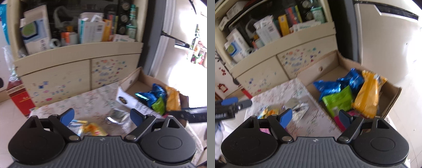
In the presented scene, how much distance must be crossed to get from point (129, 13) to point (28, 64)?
48.2cm

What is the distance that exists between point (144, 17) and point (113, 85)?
37.2 centimetres

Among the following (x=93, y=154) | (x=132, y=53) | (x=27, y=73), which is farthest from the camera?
(x=132, y=53)

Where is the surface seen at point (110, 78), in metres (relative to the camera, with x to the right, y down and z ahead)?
(0.037, -0.040, 0.453)

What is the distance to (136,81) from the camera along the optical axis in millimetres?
470

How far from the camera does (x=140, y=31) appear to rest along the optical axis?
1.248ft

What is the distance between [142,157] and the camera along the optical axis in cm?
4.0

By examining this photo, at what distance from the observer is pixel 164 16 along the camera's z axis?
301 mm

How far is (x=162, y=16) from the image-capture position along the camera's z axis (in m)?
0.304

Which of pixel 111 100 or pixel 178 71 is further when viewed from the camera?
pixel 178 71

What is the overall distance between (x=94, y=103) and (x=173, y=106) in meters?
0.313

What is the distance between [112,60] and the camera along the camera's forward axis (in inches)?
15.39

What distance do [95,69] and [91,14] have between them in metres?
0.213

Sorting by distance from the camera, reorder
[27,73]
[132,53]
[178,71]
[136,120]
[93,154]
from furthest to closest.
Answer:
[178,71], [132,53], [27,73], [136,120], [93,154]

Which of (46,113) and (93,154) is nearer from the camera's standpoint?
(93,154)

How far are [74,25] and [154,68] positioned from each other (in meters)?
0.449

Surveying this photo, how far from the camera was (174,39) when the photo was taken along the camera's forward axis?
0.337 m

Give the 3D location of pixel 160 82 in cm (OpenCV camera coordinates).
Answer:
(27.6, -1.9, 40.0)

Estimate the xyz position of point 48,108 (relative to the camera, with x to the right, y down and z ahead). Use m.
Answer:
(-0.213, 0.087, 0.332)

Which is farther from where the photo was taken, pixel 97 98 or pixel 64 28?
pixel 97 98

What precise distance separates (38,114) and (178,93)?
1.870 ft

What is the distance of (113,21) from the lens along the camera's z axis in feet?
1.161

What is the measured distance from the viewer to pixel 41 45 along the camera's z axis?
24.3 cm
